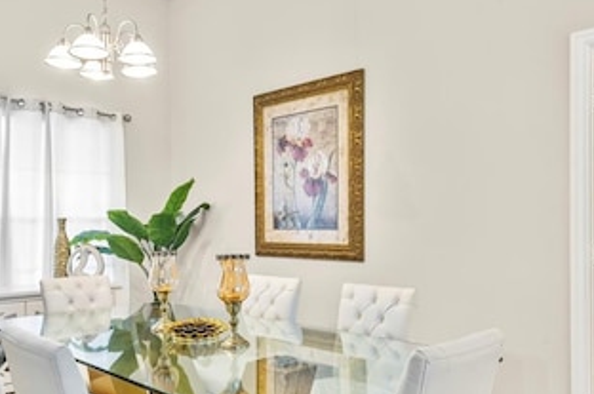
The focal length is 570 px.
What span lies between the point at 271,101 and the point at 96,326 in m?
2.18

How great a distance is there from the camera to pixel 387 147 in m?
3.57

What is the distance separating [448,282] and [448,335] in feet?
0.98

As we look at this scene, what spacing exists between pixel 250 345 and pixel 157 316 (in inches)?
34.6

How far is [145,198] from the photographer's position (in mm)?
5059

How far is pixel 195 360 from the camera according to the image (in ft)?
7.17

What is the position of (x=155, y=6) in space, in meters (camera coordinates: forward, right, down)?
(5.25, -1.30, -1.72)

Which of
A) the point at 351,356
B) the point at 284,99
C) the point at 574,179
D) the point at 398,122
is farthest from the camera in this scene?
the point at 284,99

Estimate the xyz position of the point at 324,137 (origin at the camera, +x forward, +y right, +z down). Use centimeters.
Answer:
(395, 18, -39)

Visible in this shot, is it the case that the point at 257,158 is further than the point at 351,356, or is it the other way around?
the point at 257,158

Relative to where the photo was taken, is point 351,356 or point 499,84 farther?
point 499,84

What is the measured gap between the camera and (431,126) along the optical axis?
3348mm

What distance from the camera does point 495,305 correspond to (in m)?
3.06

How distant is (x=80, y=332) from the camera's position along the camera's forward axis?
271 centimetres

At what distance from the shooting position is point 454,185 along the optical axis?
10.6ft

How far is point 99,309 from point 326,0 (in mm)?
2517

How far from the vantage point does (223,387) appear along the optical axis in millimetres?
1864

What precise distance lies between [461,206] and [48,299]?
97.1 inches

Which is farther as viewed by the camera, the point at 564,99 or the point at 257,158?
the point at 257,158

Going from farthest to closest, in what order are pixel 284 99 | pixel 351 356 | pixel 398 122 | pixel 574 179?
pixel 284 99
pixel 398 122
pixel 574 179
pixel 351 356

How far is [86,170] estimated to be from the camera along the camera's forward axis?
4528mm

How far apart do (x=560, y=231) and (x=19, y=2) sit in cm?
401

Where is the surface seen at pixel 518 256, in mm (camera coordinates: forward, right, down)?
(2989, 1130, 311)
